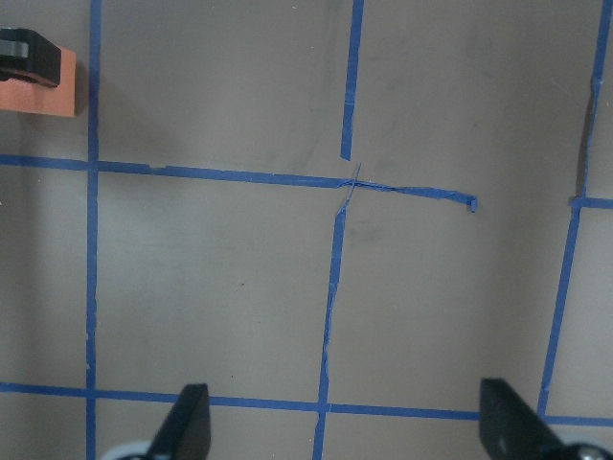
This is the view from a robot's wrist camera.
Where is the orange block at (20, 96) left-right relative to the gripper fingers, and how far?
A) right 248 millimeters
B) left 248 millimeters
B
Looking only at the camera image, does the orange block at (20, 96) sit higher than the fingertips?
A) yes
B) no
A
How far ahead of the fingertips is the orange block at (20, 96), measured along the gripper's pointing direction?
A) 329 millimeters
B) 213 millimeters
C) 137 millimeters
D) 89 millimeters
B
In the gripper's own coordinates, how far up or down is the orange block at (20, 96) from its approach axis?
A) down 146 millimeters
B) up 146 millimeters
B
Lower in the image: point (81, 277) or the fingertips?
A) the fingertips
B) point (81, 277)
A
